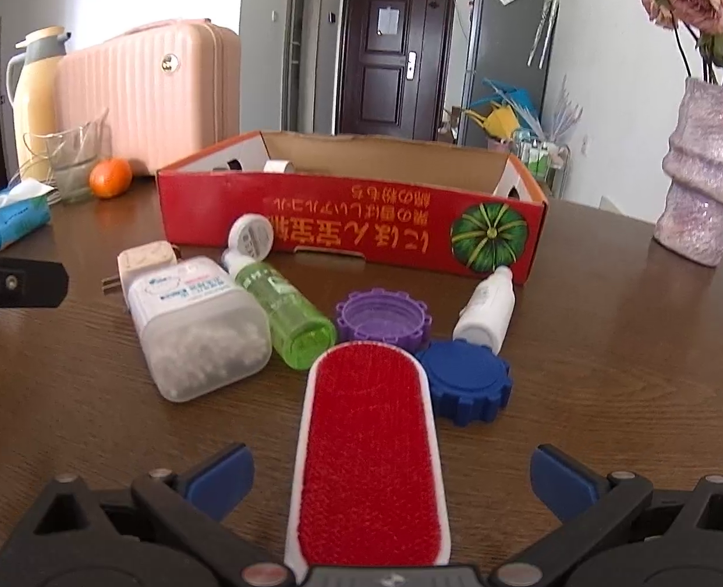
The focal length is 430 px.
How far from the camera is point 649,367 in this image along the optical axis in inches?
9.79

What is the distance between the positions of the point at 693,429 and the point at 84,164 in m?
0.754

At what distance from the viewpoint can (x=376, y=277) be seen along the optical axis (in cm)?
33.4

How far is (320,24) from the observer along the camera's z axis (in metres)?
3.646

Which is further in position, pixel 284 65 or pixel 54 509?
pixel 284 65

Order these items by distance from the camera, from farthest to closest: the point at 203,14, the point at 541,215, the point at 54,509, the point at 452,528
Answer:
the point at 203,14, the point at 541,215, the point at 452,528, the point at 54,509

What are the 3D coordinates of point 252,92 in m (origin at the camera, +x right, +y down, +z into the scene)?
(-0.803, -1.472, 2.853)

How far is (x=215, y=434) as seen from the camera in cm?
19.0

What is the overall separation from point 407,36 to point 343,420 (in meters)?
4.882

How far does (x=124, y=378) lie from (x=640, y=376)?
1.053ft

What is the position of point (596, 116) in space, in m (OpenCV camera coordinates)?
(0.945, -0.768, 1.498)

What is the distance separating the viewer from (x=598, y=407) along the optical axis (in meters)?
0.215

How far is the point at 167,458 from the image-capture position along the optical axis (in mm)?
176

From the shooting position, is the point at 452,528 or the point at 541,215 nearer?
the point at 452,528

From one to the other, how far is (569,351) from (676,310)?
0.170 meters

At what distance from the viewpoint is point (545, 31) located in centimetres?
236.8

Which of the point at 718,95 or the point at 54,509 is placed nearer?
the point at 54,509

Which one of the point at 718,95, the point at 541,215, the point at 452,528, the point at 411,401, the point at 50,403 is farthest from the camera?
the point at 718,95

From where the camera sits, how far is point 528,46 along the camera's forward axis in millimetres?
2471

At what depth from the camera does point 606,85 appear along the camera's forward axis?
1395mm

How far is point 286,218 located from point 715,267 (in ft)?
1.814

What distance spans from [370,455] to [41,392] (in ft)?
0.673

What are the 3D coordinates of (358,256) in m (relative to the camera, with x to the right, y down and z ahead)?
(-0.002, -0.031, 0.358)
